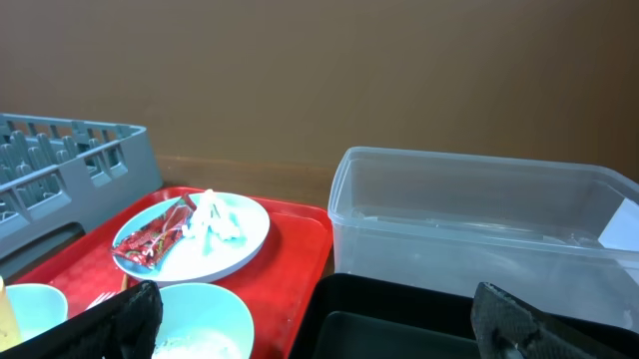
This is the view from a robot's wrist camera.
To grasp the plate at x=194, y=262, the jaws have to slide left.
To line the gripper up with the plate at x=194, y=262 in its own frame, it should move 142 mm left and 170 mm down.
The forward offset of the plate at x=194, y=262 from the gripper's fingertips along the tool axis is 225 mm.
